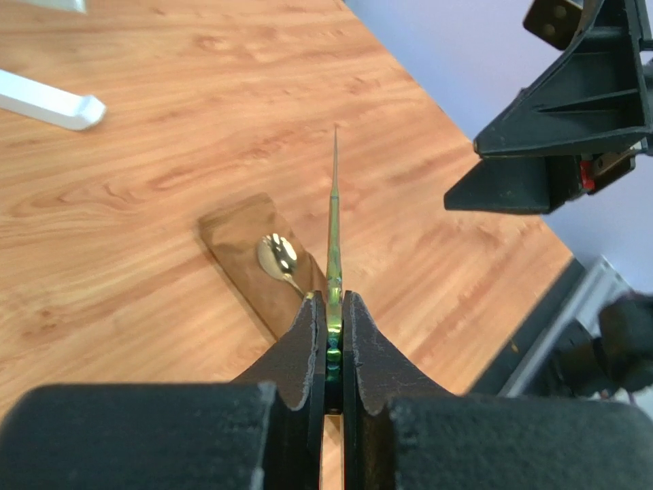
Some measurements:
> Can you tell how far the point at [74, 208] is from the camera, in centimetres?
39.6 centimeters
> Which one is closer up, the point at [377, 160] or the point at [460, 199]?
the point at [460, 199]
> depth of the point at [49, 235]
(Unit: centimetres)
37.4 centimeters
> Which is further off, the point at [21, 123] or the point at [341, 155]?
the point at [341, 155]
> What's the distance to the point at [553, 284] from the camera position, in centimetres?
65.8 centimeters
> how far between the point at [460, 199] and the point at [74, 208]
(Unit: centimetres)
33.1 centimeters
